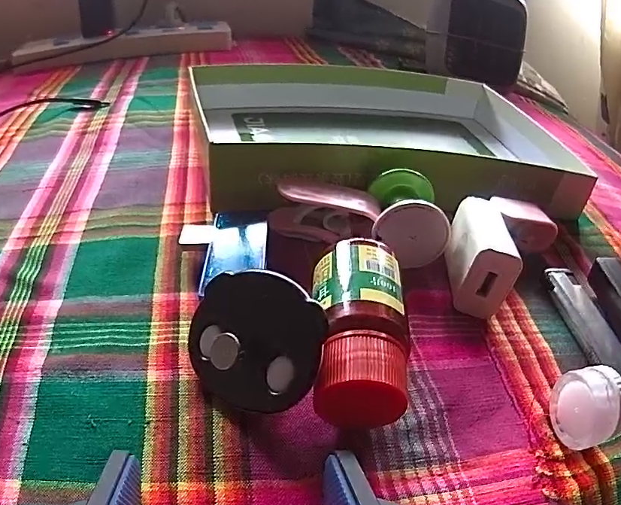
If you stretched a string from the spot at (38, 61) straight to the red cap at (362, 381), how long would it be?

51.6 cm

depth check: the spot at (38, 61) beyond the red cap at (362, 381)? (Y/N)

Y

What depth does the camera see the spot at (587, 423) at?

12.7 cm

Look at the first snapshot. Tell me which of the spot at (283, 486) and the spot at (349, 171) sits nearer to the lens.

the spot at (283, 486)

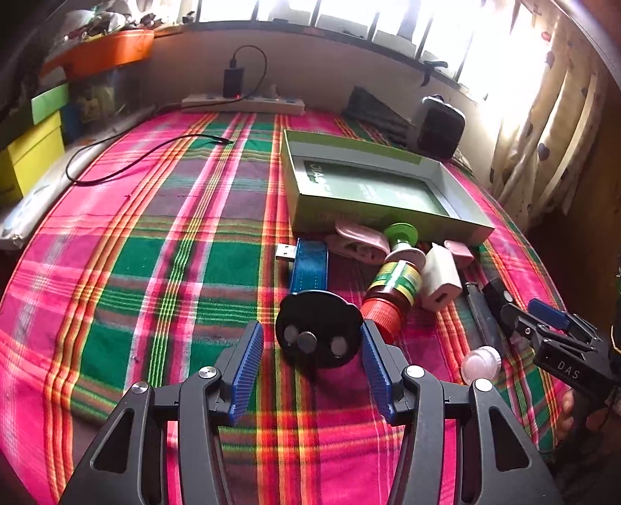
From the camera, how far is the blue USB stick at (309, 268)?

14.9 cm

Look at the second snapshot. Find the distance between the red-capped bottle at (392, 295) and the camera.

12.9 cm

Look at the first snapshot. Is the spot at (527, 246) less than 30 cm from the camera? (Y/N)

Y

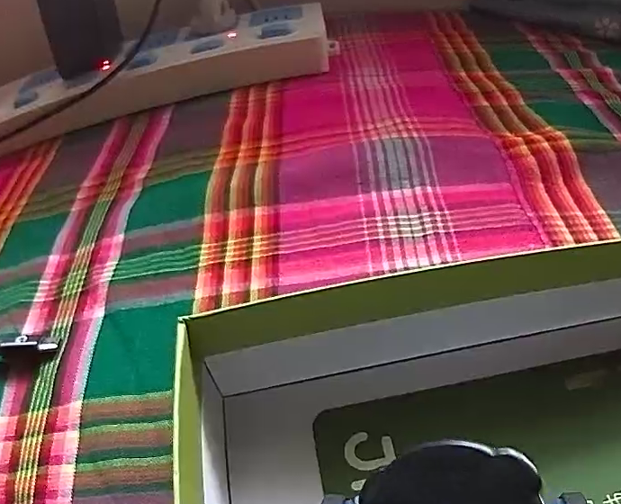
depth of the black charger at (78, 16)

30.4 cm

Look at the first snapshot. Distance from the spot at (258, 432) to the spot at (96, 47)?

48.8 cm

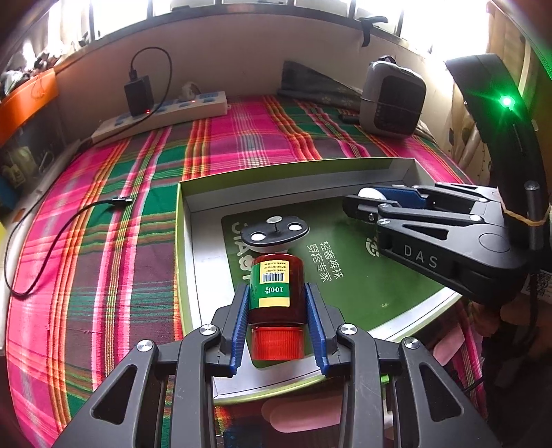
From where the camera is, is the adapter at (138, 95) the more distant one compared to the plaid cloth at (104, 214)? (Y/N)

Y

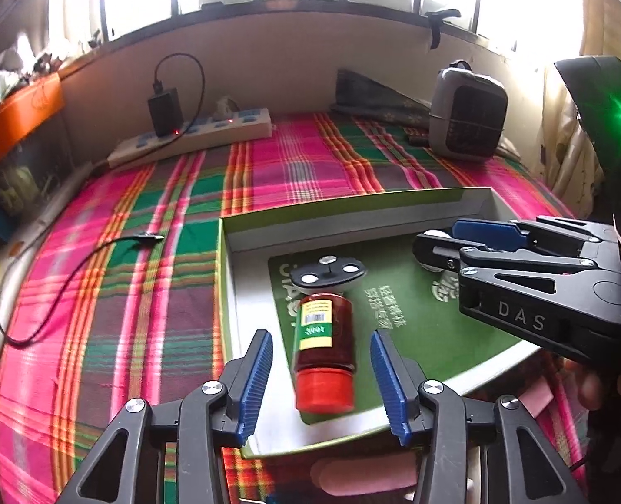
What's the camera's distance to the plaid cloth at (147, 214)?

23.6 cm

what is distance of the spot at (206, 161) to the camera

30.8 cm

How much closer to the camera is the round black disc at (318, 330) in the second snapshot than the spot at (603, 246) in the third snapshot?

2.1 cm

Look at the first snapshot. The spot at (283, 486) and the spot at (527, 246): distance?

17.9 cm

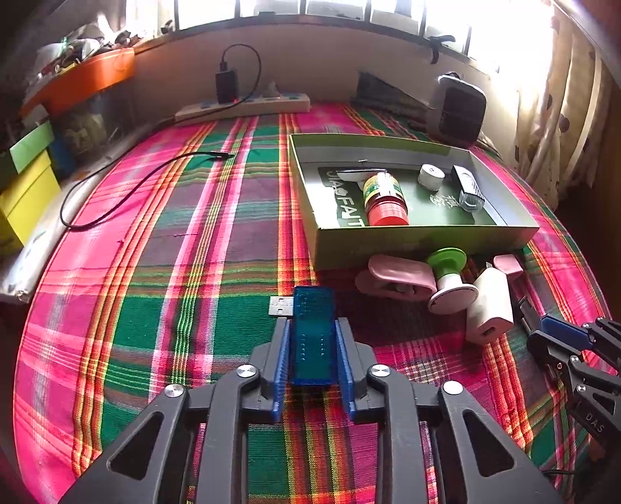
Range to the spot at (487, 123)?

46.2 cm

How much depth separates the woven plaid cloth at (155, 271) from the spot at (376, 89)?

26.6 cm

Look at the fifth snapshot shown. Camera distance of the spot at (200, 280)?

18.0 cm

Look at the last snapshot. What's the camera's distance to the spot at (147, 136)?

32.8 cm

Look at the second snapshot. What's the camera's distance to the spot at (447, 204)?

29.4 cm

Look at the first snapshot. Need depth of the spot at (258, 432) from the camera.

12.6 cm

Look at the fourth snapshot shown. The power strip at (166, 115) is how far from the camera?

27.0 cm

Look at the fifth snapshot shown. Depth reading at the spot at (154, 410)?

6.5 cm

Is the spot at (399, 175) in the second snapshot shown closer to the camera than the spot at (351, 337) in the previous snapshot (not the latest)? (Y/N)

N

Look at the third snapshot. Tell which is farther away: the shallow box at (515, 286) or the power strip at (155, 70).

the power strip

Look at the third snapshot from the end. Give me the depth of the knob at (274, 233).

13.8 cm

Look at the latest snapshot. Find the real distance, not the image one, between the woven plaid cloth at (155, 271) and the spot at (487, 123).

82.1 cm

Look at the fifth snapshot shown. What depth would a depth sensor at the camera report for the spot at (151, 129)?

38.5 cm

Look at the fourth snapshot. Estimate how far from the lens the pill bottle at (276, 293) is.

10.0 cm

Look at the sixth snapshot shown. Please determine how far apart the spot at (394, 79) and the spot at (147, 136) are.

54.2 cm

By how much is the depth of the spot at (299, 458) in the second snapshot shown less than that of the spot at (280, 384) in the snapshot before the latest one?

4.2 cm

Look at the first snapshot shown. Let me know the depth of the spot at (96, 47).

45.0 cm

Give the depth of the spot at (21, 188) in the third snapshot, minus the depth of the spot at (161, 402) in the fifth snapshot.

16.5 cm

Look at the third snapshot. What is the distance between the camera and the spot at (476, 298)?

14.2 cm

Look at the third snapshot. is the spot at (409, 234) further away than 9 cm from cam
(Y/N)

Y

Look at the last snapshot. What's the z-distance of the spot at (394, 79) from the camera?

40.4 cm

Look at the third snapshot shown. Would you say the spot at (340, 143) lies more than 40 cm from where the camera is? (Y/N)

N

